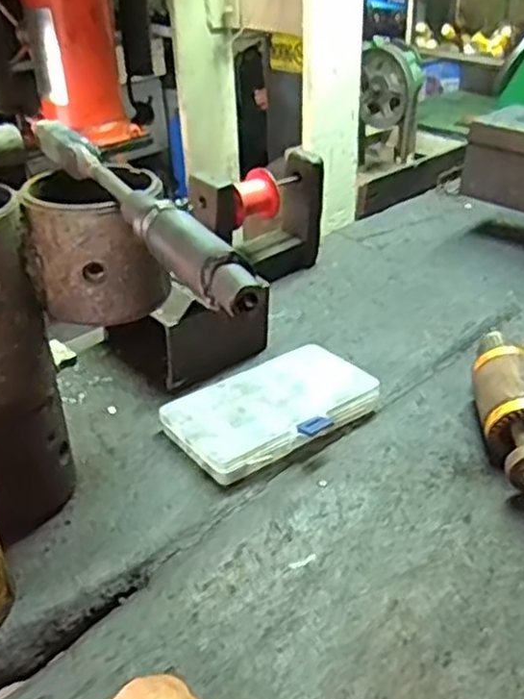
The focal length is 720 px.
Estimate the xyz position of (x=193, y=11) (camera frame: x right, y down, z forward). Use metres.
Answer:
(-0.109, -0.545, 1.187)

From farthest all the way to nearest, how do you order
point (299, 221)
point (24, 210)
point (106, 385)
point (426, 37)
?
point (426, 37) → point (299, 221) → point (106, 385) → point (24, 210)

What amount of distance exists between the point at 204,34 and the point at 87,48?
1.228 feet

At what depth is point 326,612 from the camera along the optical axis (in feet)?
1.565

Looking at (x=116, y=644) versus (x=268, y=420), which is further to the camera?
(x=268, y=420)

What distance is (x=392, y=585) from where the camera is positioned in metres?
0.492

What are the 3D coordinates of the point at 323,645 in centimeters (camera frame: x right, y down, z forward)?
(4.0, 19.1, 45.7)

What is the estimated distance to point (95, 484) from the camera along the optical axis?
571 mm

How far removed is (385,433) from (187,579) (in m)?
0.219

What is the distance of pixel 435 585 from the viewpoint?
0.490 meters

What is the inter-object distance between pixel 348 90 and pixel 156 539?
77.4 cm

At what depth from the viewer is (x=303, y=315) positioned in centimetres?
79.7

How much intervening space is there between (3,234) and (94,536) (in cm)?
22.3

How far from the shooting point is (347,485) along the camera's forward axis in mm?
567

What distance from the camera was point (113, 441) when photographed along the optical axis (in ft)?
2.015

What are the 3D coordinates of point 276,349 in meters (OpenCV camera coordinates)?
(0.015, 0.000, 0.725)

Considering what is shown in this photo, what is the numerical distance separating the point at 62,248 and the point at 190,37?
877 millimetres

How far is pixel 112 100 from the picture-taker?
951 mm

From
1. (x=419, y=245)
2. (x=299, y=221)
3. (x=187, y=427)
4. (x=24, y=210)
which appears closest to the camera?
(x=24, y=210)

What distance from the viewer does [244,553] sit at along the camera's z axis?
511mm

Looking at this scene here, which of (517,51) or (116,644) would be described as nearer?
(116,644)

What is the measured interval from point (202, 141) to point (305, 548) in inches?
37.07

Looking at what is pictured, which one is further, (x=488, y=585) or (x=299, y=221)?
(x=299, y=221)
